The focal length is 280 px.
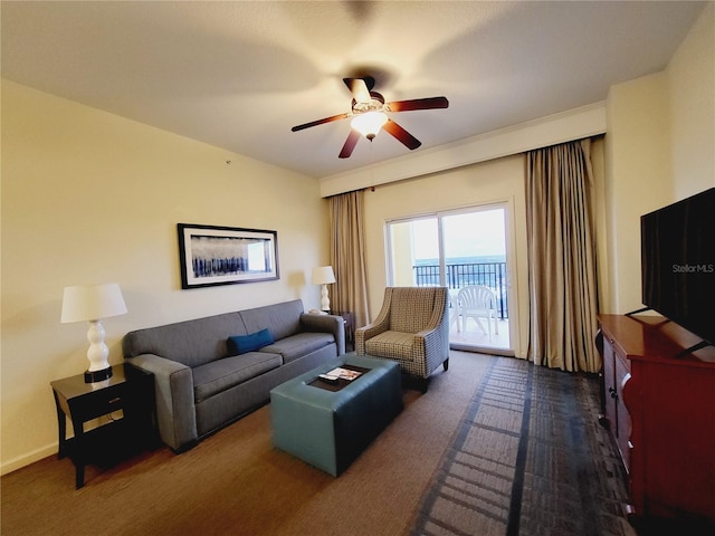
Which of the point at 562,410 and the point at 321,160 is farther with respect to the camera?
the point at 321,160

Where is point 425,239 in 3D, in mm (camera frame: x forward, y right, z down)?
(4230, 1013, -427)

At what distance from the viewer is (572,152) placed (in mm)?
2947

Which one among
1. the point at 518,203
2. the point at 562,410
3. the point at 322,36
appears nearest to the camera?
the point at 322,36

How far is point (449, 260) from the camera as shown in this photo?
402 cm

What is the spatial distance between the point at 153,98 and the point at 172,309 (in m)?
1.88

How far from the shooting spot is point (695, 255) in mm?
1310

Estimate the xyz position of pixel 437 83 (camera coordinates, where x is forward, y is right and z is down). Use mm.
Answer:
(2295, 649, -1503)

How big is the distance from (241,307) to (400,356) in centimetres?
199

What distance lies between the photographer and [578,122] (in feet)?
9.28

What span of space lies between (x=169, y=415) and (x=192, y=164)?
2.44 metres

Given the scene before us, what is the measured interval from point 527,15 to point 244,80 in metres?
1.91

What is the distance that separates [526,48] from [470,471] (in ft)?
9.15

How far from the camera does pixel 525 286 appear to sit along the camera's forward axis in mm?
3336

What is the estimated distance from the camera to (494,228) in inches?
143

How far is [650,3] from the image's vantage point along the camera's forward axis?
5.32 ft

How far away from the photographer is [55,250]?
2.15m

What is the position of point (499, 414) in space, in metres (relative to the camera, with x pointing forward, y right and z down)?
(2.29, 1.15, 1.19)

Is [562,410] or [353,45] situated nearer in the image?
[353,45]

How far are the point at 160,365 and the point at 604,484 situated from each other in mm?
2921

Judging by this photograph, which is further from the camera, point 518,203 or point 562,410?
point 518,203

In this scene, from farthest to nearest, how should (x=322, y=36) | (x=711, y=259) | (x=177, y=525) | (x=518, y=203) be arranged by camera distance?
1. (x=518, y=203)
2. (x=322, y=36)
3. (x=177, y=525)
4. (x=711, y=259)

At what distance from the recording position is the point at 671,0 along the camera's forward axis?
160 centimetres
